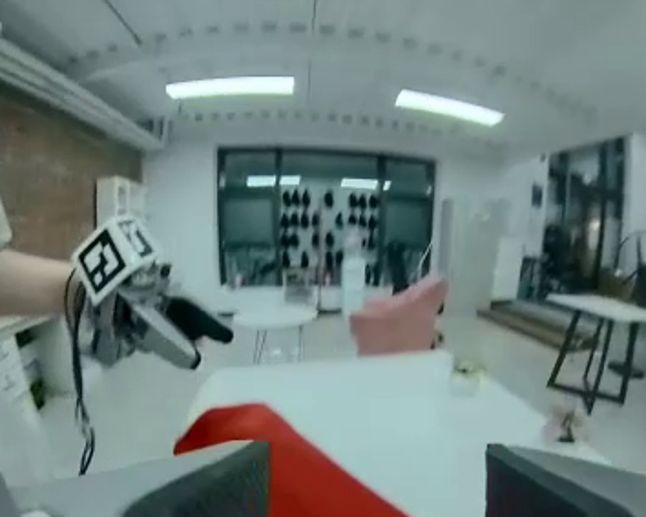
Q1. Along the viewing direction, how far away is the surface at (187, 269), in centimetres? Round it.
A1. 421 cm

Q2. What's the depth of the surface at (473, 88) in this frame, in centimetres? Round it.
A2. 267 cm

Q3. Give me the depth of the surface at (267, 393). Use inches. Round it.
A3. 20 in

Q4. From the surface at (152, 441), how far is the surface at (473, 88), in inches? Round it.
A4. 168 in

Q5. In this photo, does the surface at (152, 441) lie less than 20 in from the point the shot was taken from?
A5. nope

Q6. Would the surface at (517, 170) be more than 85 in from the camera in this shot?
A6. yep

